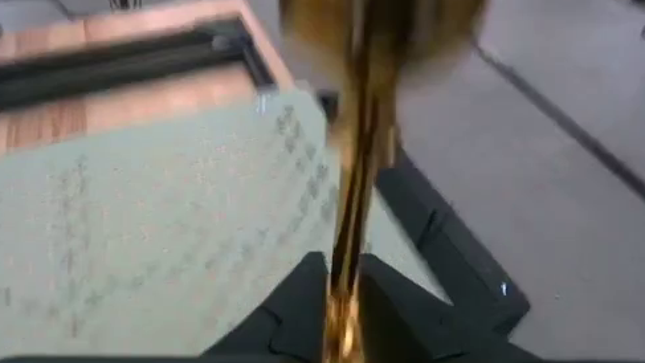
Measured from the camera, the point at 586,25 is 2191 millimeters away.
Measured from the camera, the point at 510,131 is 1666 millimeters away.
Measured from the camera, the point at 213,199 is 197 millimeters away.
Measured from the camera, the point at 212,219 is 190 millimeters away.
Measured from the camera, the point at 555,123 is 1701 millimeters away.
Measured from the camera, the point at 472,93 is 1816 millimeters away.
